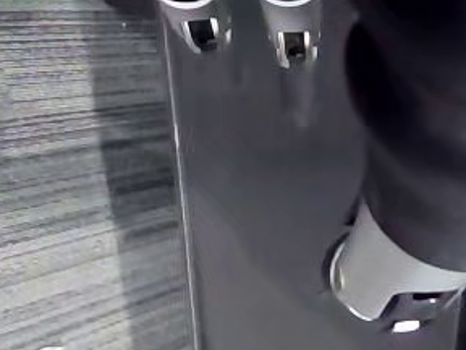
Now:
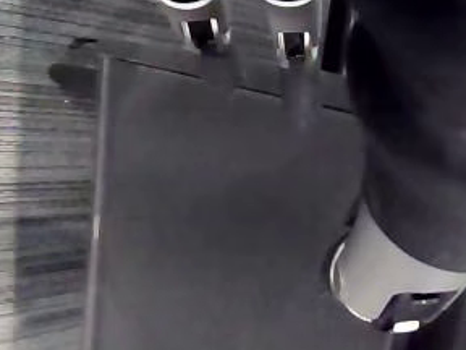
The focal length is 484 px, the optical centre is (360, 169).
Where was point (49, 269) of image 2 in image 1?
[137, 188]
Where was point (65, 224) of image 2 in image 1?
[143, 146]
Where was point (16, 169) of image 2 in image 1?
[92, 96]
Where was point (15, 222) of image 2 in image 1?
[100, 147]
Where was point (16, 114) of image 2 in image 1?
[82, 42]
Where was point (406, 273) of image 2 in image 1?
on the gripper
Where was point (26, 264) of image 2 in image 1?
[117, 185]
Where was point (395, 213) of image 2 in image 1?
on the gripper
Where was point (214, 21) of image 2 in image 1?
on the gripper
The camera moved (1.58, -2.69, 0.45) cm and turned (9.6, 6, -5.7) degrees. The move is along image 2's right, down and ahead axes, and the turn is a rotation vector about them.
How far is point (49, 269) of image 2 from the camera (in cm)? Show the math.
Same point in image 1: (137, 188)
Lens distortion: small
With the camera's turn undone = (137, 188) rotated by (-9.6, -6, 5.7) degrees = (62, 247)
Parallax in y = 247 - 269 = -22 px
Pixels from centre = 247 - 169 = 78 px
Depth = (focal length * move down - pixels from centre * move ahead) / parallax = (484 * (-2.69) - 78 * 0.45) / (-22) = (-1301.96 - 35.1) / (-22) = -1337.06 / (-22) = 60.8 cm
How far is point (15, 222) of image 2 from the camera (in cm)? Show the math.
Same point in image 1: (100, 147)
Lens distortion: small
With the camera's turn undone = (100, 147) rotated by (-9.6, -6, 5.7) degrees = (30, 199)
Parallax in y = 199 - 222 = -23 px
Pixels from centre = 199 - 169 = 30 px
Depth = (focal length * move down - pixels from centre * move ahead) / parallax = (484 * (-2.69) - 30 * 0.45) / (-23) = (-1301.96 - 13.5) / (-23) = -1315.46 / (-23) = 57.2 cm
